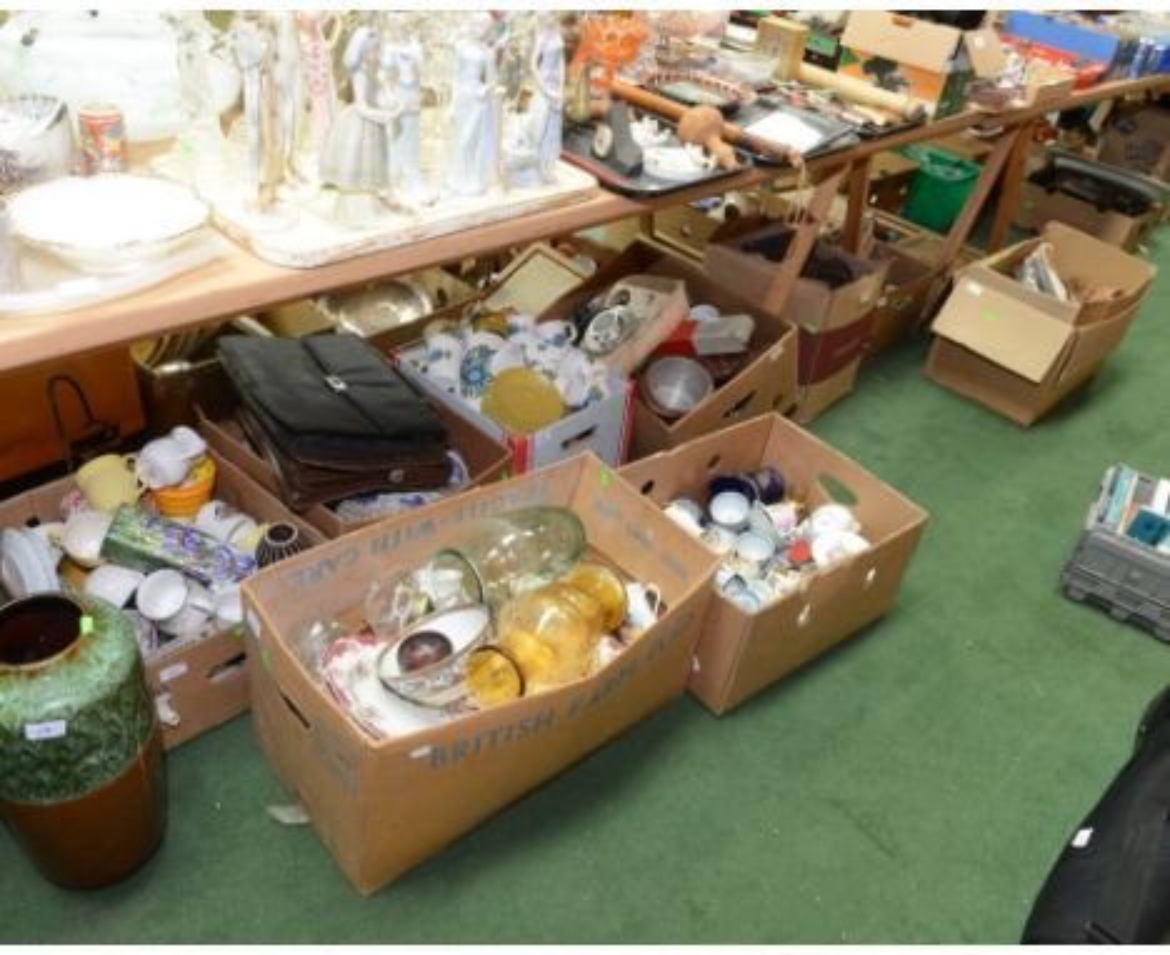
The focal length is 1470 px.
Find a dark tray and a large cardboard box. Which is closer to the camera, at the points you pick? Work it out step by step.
Dark tray: at (638, 181), depth ~ 205.0 cm
Large cardboard box: at (473, 746), depth ~ 177.4 cm
Compare the depths: 177.4 < 205.0
Closer to the camera: large cardboard box
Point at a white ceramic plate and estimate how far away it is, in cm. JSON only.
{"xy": [108, 218], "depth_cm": 172.0}
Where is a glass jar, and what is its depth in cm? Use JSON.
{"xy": [513, 553], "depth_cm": 214.0}
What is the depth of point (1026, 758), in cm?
216.9
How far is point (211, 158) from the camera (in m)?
1.905
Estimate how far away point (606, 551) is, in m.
2.220
